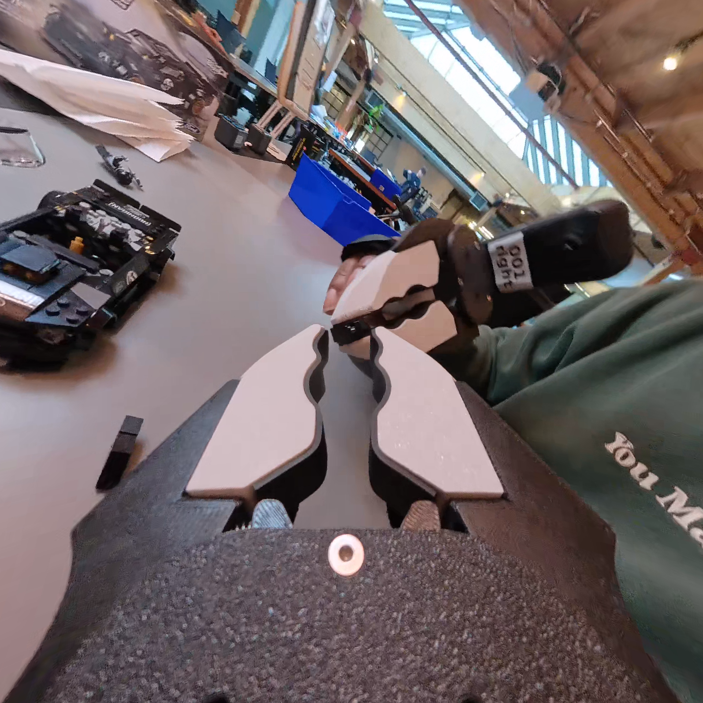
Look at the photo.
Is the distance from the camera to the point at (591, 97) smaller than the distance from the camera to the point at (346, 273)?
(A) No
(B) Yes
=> (A) No
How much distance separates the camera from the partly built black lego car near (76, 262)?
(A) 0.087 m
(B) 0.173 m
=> (B) 0.173 m
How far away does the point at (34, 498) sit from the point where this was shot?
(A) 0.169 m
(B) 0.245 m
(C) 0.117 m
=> (C) 0.117 m
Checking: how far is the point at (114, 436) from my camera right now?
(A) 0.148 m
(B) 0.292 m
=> (A) 0.148 m
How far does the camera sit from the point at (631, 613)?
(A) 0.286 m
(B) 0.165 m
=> (B) 0.165 m
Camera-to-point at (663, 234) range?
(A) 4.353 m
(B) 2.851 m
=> (A) 4.353 m
